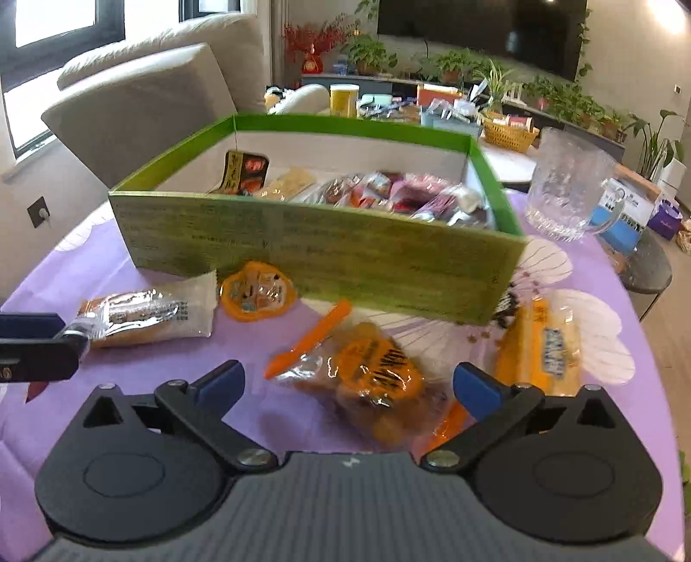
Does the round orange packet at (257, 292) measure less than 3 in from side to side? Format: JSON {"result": true}
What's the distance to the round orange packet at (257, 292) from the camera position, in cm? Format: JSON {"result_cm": 19}
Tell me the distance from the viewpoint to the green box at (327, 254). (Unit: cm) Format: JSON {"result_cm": 18}
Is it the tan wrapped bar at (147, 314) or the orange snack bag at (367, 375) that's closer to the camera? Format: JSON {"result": "orange snack bag"}
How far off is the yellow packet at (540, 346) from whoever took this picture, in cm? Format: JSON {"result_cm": 13}
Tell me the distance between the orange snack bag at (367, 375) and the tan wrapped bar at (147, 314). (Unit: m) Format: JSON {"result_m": 0.14}
